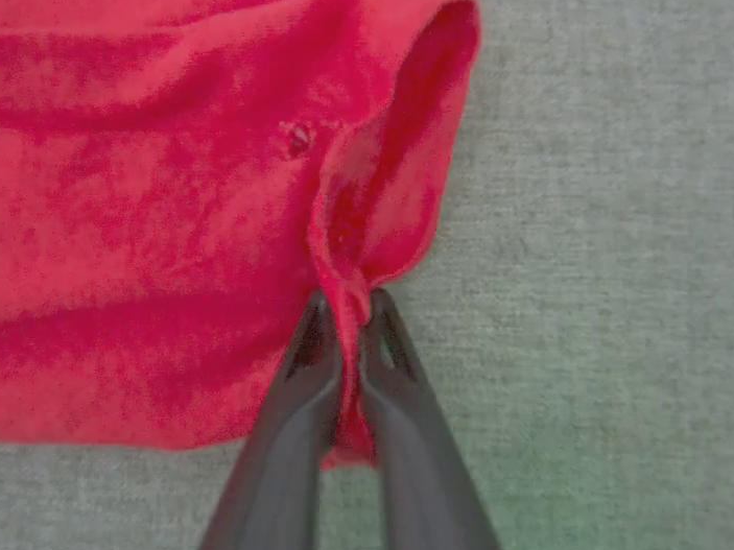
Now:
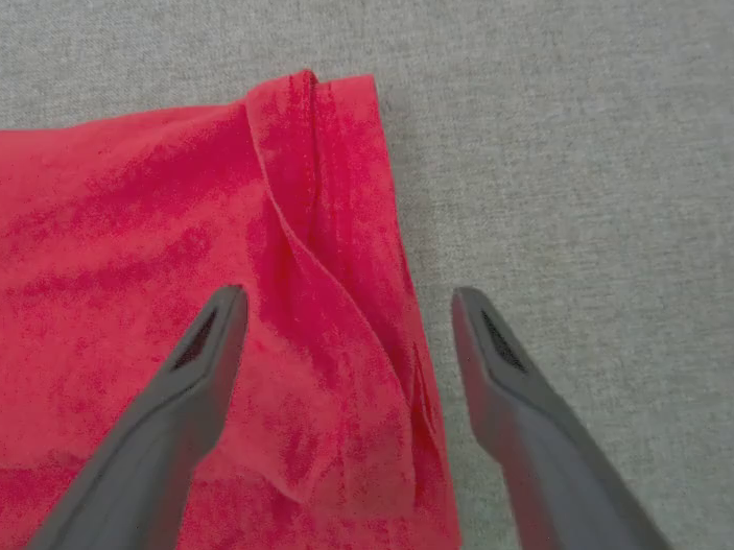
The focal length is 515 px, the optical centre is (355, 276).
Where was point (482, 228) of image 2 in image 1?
[649, 467]
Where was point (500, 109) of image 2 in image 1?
[695, 278]
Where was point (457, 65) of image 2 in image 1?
[638, 192]
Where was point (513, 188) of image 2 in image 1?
[699, 410]
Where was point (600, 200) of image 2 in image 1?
out of view
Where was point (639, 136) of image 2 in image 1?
out of view
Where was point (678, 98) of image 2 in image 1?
out of view
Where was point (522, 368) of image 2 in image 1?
on the gripper
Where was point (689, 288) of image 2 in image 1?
out of view
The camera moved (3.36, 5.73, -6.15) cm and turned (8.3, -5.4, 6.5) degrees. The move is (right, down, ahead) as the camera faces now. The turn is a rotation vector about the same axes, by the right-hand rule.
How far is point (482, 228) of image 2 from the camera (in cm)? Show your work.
Same point in image 1: (649, 467)
Lens distortion: small
Without the rotation = (649, 467) rotated by (-8.3, 5.4, -6.5) degrees = (768, 530)
Disparity in y = 530 - 228 = 302 px
Pixels from centre = 530 - 276 = 254 px
Depth = (focal length * move down - pixels from centre * move ahead) / disparity = (515 * 5.73 - 254 * (-6.15)) / 302 = (2950.95 - (-1562.1)) / 302 = 4513.05 / 302 = 14.9 cm
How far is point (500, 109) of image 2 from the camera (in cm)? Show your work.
Same point in image 1: (695, 278)
Lens distortion: small
Without the rotation = (695, 278) rotated by (-8.3, 5.4, -6.5) degrees = (774, 311)
Disparity in x = 774 - 500 = 274 px
Pixels from centre = 774 - 355 = 419 px
Depth = (focal length * move right - pixels from centre * move ahead) / disparity = (515 * 3.36 - 419 * (-6.15)) / 274 = (1730.4 - (-2576.85)) / 274 = 4307.25 / 274 = 15.7 cm
